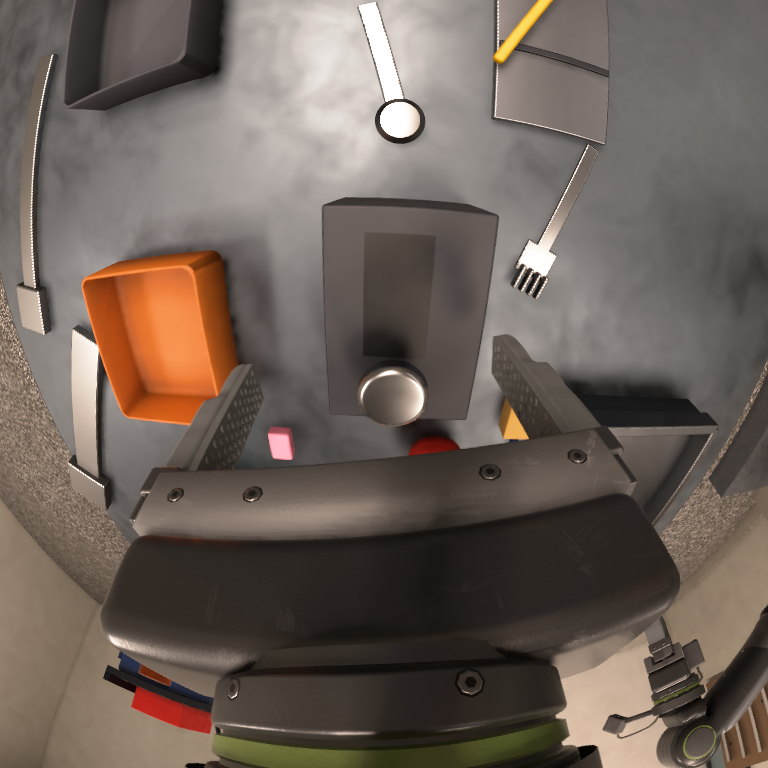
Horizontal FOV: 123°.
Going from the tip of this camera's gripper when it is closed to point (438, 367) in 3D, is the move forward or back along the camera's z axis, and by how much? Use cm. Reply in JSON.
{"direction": "forward", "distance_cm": 4.5}

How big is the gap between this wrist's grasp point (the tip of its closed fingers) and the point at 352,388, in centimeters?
5.8

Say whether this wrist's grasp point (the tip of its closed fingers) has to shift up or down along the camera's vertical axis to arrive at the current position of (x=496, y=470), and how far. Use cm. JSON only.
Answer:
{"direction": "down", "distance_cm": 2.5}

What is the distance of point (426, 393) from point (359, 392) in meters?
0.04

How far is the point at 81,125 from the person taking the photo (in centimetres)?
17.5

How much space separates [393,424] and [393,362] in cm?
3.5

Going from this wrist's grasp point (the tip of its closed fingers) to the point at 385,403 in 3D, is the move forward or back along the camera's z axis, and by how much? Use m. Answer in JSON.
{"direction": "forward", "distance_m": 0.023}

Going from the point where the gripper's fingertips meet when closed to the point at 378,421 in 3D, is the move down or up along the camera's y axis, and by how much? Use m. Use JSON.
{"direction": "down", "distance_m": 0.028}

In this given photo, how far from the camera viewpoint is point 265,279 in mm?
262

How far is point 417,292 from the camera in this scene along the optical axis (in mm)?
185

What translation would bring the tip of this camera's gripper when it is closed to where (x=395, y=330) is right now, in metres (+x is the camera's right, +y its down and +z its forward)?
(0.011, -0.022, 0.033)

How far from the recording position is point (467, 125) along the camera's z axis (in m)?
0.20

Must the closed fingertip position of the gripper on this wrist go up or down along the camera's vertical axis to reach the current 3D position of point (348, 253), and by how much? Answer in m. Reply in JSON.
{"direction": "up", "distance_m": 0.059}

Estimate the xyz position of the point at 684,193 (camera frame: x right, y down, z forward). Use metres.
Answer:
(0.257, -0.163, 0.199)

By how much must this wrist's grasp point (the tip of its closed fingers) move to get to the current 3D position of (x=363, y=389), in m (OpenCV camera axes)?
(-0.006, 0.010, 0.019)

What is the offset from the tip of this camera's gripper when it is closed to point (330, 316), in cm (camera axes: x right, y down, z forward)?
(-2.5, -3.0, 3.0)

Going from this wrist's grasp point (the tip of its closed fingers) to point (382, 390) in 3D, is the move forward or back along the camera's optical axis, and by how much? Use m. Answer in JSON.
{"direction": "forward", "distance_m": 0.019}

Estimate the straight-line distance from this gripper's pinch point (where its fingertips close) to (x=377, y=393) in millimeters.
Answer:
24

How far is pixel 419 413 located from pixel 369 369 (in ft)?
0.12

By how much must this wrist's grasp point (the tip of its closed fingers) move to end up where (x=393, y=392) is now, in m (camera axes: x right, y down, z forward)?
(0.009, 0.012, 0.019)
